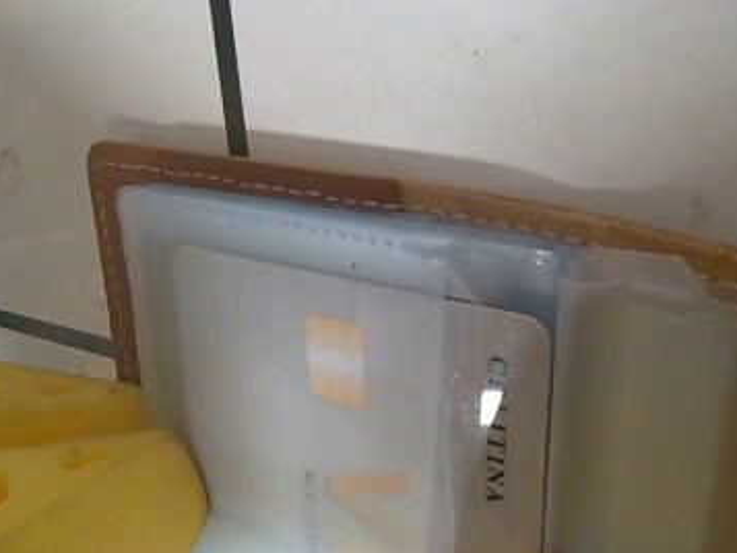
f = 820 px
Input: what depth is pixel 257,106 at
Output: 111 mm.
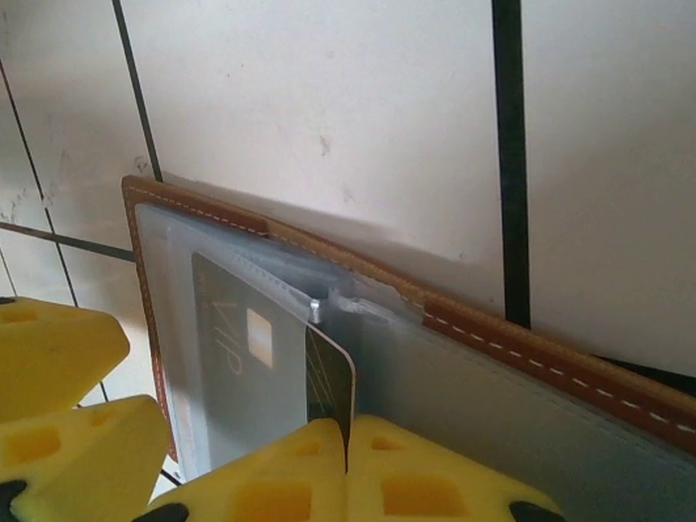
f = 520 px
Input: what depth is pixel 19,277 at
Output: 273 mm.
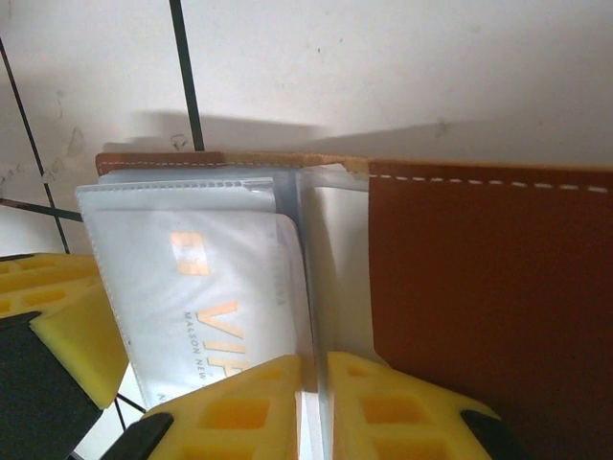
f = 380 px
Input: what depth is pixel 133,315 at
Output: 105 mm.
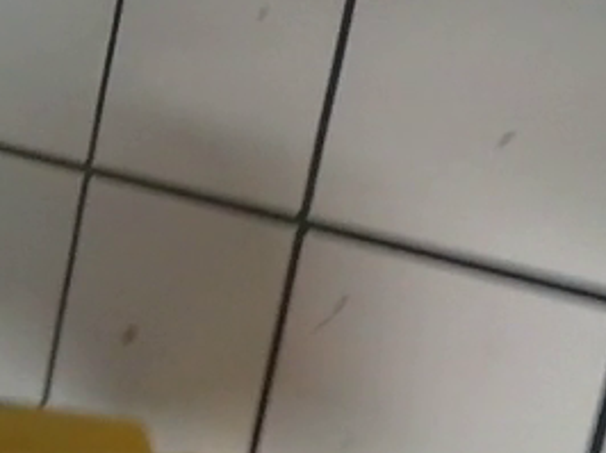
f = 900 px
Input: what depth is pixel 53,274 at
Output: 330 mm.
